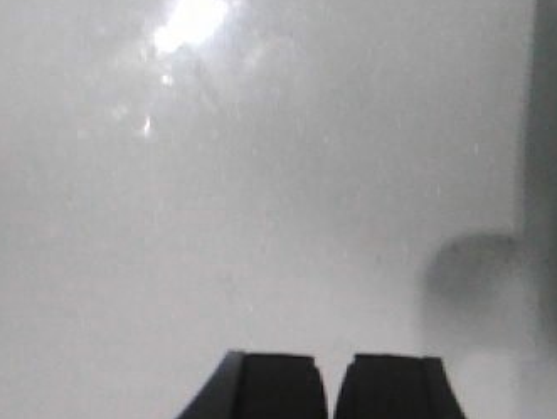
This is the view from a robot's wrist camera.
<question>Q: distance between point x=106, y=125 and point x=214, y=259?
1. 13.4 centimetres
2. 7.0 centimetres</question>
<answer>2. 7.0 centimetres</answer>
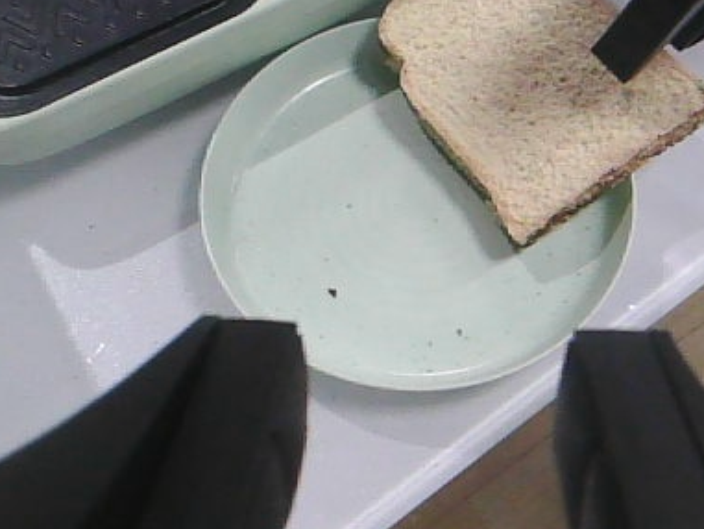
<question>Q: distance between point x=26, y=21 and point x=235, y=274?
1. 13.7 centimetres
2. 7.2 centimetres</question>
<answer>1. 13.7 centimetres</answer>
